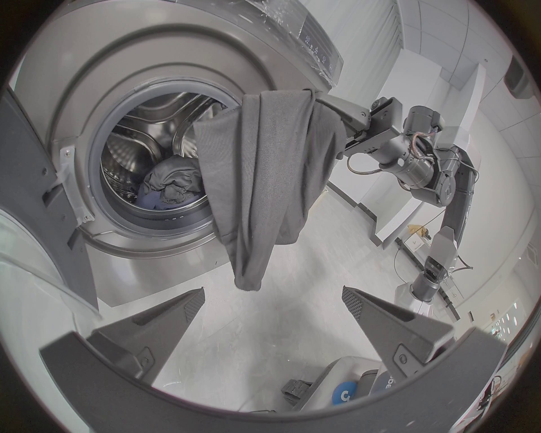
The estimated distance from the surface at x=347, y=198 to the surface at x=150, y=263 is 2.51 m.
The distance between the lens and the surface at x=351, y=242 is 1.33 m.
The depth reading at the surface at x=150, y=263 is 0.31 m.
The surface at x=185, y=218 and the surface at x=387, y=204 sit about 2.57 m from each other.
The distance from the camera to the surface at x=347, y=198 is 2.21 m.
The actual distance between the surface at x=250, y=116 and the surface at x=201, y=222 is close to 0.30 m.
